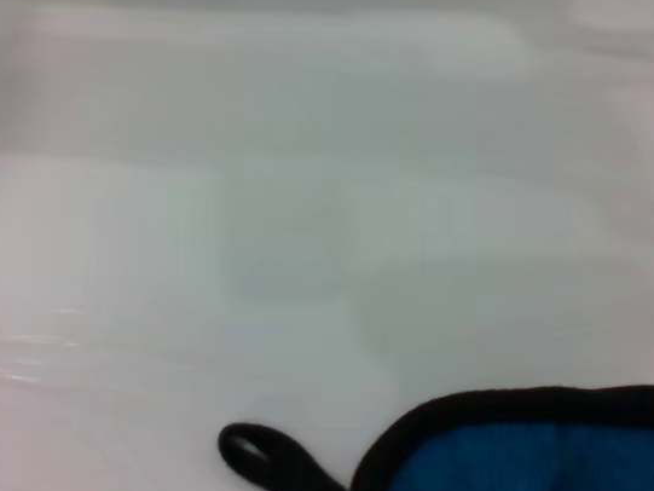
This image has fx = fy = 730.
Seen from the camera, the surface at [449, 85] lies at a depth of twenty-seven centimetres.
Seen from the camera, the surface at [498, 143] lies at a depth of twenty-six centimetres.
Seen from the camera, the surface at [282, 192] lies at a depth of twenty-four centimetres.
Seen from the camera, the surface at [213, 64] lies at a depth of twenty-seven centimetres.
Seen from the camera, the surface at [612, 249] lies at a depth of twenty-three centimetres.
